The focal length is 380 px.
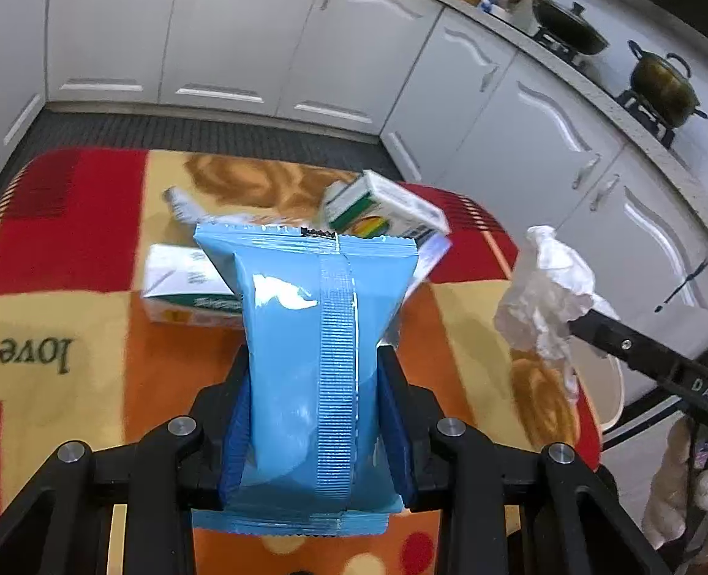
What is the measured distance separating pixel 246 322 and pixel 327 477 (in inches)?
2.02

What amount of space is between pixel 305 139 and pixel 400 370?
146.7cm

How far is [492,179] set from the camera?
101.7 centimetres

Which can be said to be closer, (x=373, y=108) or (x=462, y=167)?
(x=462, y=167)

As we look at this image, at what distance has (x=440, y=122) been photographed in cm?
120.9

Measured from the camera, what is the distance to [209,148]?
1.166 meters

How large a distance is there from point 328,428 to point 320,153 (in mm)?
1412

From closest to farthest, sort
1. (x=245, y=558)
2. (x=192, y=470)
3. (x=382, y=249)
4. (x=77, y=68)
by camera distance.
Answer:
(x=192, y=470)
(x=382, y=249)
(x=245, y=558)
(x=77, y=68)

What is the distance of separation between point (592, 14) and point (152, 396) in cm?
186.8

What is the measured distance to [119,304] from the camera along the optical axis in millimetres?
222

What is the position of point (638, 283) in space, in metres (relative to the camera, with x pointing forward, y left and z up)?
(0.632, -0.606, -0.002)

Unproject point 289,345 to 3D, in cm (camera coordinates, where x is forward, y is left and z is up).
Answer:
(10.4, 1.8, -1.7)

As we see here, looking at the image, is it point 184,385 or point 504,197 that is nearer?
point 184,385

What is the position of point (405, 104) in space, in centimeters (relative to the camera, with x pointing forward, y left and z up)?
(138.4, -22.0, 73.1)

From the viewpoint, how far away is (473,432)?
0.080 m

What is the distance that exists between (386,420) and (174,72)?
139.3cm

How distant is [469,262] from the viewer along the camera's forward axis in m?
0.409

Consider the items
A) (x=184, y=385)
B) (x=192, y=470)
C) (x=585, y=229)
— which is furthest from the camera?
(x=585, y=229)

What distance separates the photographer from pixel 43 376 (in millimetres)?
169

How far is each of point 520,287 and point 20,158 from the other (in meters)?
1.334

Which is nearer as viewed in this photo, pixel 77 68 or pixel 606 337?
pixel 606 337

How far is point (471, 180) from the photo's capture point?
3.582 feet

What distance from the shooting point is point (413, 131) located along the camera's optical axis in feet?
4.440
